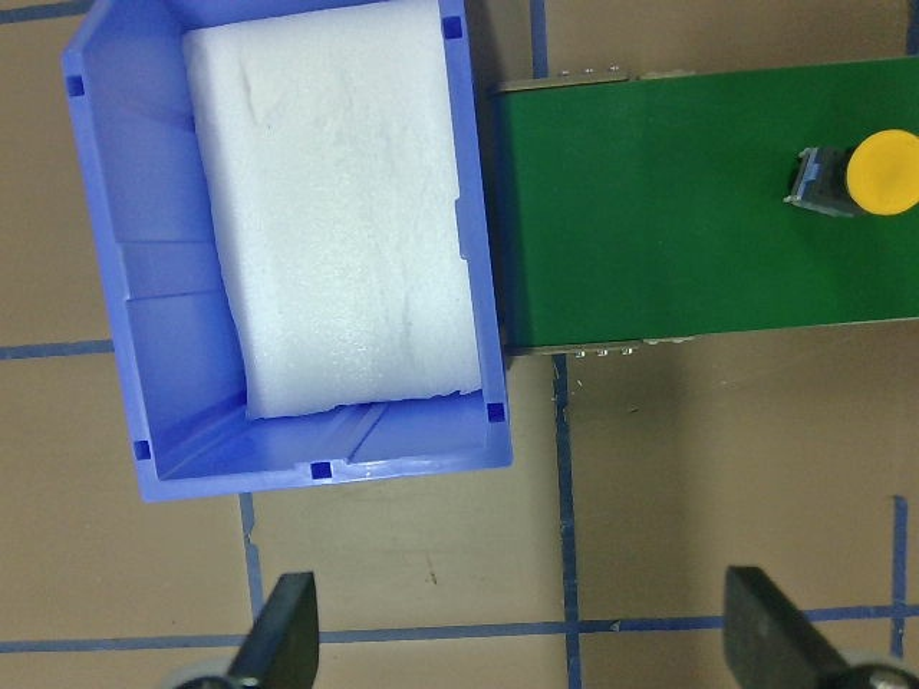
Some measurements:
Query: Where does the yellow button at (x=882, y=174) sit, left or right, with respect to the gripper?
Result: right
